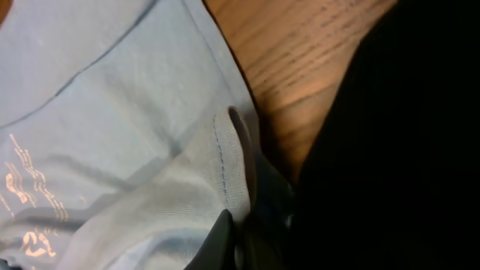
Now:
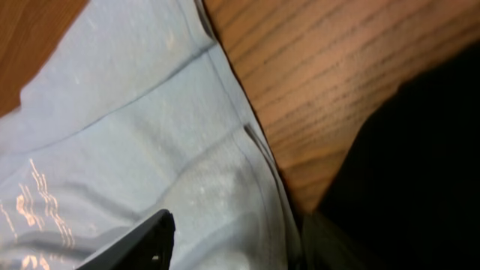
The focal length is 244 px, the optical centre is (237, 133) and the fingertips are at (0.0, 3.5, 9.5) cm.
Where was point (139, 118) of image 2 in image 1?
[110, 75]
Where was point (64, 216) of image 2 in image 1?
[53, 190]
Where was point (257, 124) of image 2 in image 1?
[236, 68]
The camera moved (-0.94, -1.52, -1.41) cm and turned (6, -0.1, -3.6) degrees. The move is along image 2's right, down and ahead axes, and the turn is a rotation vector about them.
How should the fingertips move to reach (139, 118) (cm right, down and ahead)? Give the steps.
Match in image 1: (110, 75)
Lens distortion: small
With the camera's turn undone = (110, 75) rotated by (-6, 0.1, 3.6) degrees = (116, 94)
Parallax in y = 94 - 118 = -24 px
Pixels from centre = 94 - 133 = -39 px
Depth = (focal length * move down - pixels from centre * move ahead) / parallax = (244 * (-1.52) - (-39) * (-1.41)) / (-24) = (-370.88 - 54.99) / (-24) = -425.87 / (-24) = 17.7 cm
Right of the camera = (x - centre x) * depth / focal length = (139 - 237) * 17.7 / 244 = -7.1 cm
Down from the camera = (y - centre y) * depth / focal length = (118 - 133) * 17.7 / 244 = -1.1 cm
From the fingertips = (right, down, depth) - fingertips = (-7.1, -1.1, 17.7) - (0.0, 3.5, 9.5) = (-7.1, -4.6, 8.2) cm
Would the fingertips close on that exact spot? no
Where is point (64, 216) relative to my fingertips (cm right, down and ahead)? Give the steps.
Match in image 1: (53, 190)
Lens distortion: small
With the camera's turn undone = (53, 190) rotated by (-6, 0.1, 3.6) degrees = (44, 205)
Parallax in x = 44 - 64 = -20 px
Pixels from centre = 44 - 237 = -193 px
Depth = (focal length * move right - pixels from centre * move ahead) / parallax = (244 * (-0.94) - (-193) * (-1.41)) / (-20) = (-229.36 - 272.13) / (-20) = -501.49 / (-20) = 25.1 cm
Right of the camera ≈ -18.0 cm
Down from the camera ≈ 8.6 cm
From the fingertips = (right, down, depth) - fingertips = (-18.0, 8.6, 25.1) - (0.0, 3.5, 9.5) = (-18.0, 5.1, 15.6) cm
Would the fingertips close on that exact spot? no
